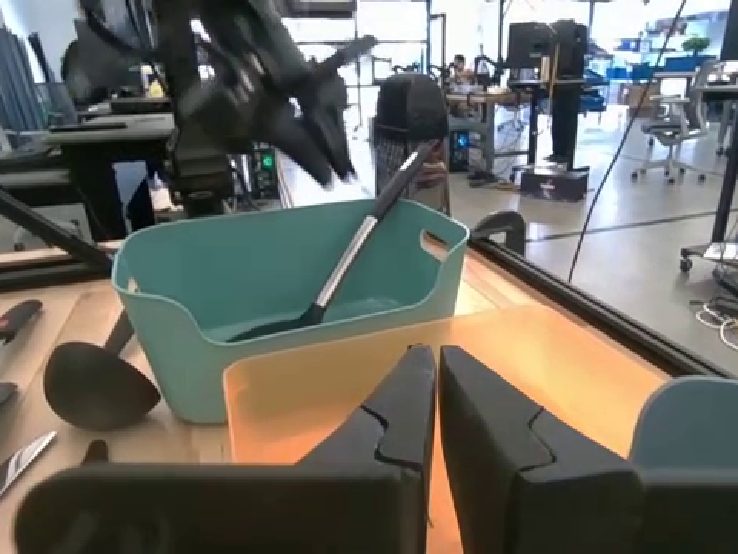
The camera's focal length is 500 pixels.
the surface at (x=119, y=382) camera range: 36 centimetres.
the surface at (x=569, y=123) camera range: 411 centimetres.
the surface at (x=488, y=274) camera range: 64 centimetres.
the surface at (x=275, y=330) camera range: 49 centimetres.
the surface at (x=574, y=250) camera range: 305 centimetres.
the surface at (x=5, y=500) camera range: 33 centimetres.
